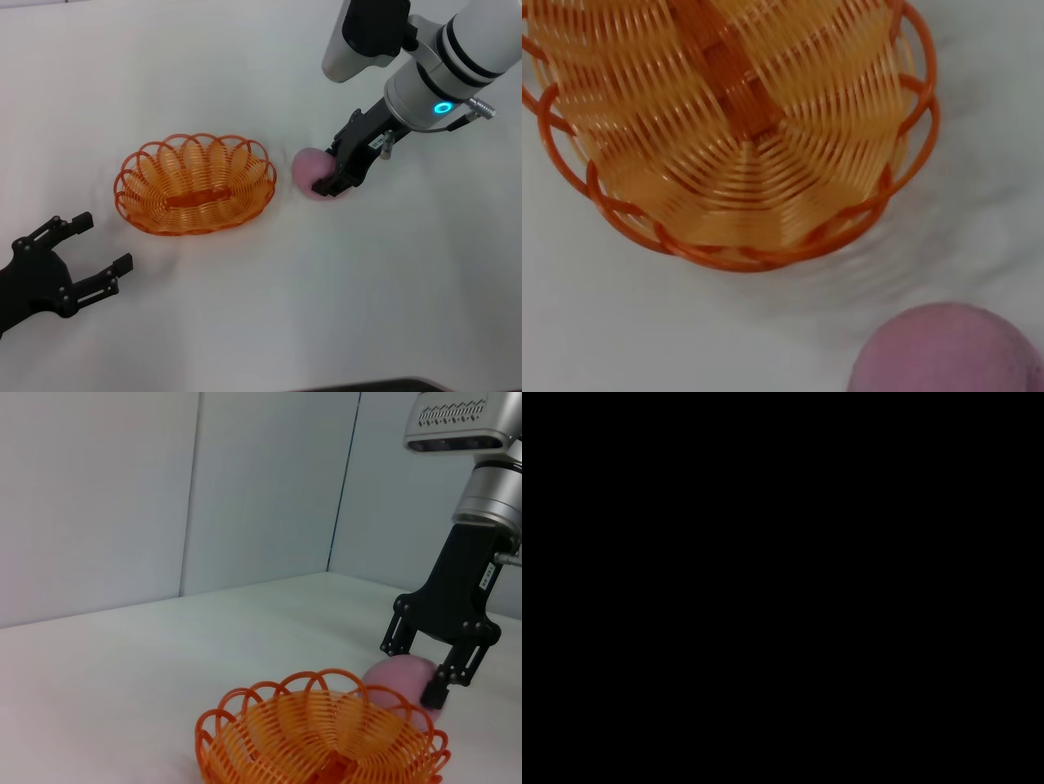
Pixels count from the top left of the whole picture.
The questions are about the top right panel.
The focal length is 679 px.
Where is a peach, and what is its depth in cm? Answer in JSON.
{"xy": [949, 352], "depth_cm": 18.3}
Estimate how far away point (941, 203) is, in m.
0.225
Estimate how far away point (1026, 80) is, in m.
0.240
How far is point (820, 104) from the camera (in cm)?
22.9
